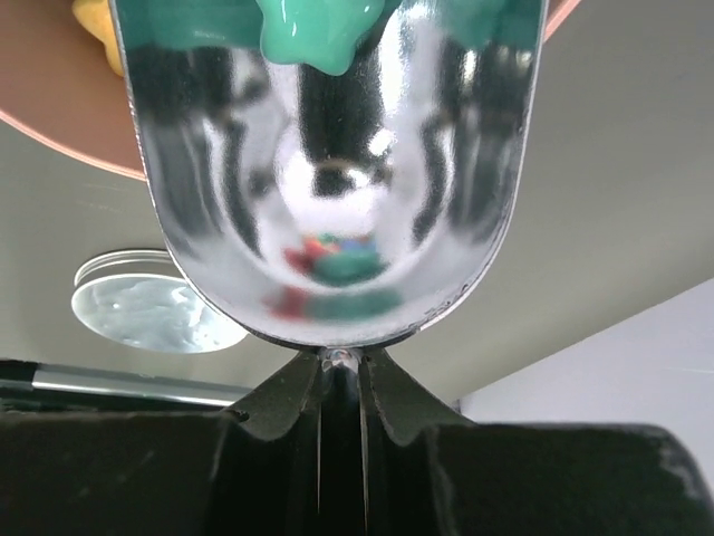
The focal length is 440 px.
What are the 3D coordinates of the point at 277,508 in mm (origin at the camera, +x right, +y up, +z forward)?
(-8, -23, 42)

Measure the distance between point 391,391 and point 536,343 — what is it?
0.241 m

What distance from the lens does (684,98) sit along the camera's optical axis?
138mm

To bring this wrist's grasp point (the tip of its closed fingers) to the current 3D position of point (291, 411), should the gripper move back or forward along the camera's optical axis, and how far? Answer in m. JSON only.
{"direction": "back", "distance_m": 0.074}

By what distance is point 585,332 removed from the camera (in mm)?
286

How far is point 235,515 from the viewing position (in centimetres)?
3.0

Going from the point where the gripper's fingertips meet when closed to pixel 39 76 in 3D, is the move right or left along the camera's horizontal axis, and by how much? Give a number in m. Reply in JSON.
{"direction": "left", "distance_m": 0.064}

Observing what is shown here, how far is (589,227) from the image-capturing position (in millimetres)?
192

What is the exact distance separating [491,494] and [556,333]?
0.282m

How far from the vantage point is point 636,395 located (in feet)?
1.027

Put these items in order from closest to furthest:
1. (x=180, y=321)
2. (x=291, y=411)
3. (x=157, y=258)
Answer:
(x=291, y=411) → (x=157, y=258) → (x=180, y=321)

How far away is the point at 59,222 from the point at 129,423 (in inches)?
6.94

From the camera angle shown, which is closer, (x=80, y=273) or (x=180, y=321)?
(x=80, y=273)

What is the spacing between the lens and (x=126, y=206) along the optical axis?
0.167 metres

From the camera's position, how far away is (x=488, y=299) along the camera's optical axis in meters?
0.242

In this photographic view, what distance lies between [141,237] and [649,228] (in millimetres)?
223

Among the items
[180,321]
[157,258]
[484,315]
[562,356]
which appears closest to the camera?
[157,258]

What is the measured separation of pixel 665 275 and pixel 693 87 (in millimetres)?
126

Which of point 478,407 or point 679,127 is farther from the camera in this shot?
point 478,407

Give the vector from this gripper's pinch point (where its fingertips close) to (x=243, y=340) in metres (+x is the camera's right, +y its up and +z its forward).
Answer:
(-0.066, -0.022, 0.121)

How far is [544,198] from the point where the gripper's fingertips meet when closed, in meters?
0.097

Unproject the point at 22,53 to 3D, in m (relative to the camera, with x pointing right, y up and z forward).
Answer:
(-0.071, 0.046, 0.092)

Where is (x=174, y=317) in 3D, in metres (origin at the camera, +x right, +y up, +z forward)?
(-0.092, -0.023, 0.220)

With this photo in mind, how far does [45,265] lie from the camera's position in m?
0.196

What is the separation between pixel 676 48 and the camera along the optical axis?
0.124 metres

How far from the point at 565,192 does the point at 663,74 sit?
0.169ft

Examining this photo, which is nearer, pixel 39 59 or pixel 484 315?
pixel 39 59
